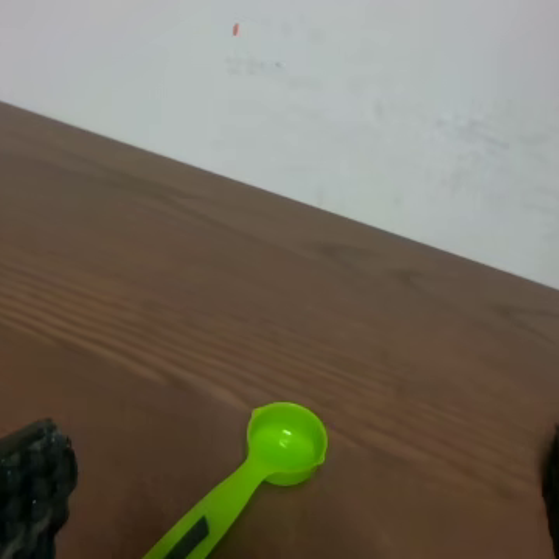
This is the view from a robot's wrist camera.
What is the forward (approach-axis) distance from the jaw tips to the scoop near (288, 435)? Looks like 16.2 centimetres.
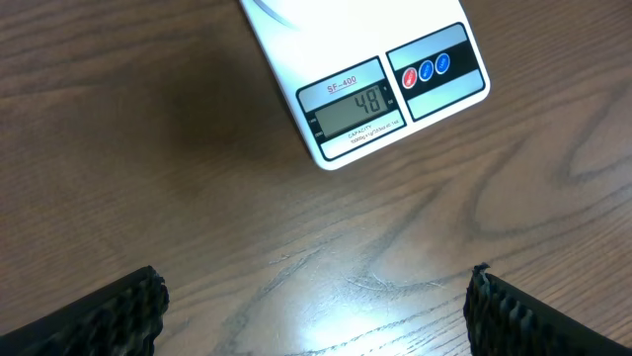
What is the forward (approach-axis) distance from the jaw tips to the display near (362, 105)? Looks like 16.0 centimetres.
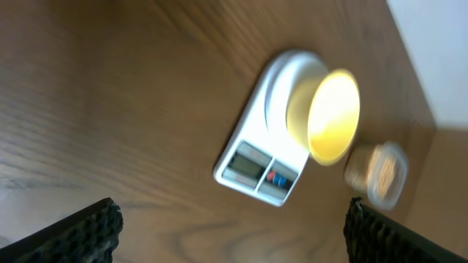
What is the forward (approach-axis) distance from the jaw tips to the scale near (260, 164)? Looks like 20.8 centimetres.
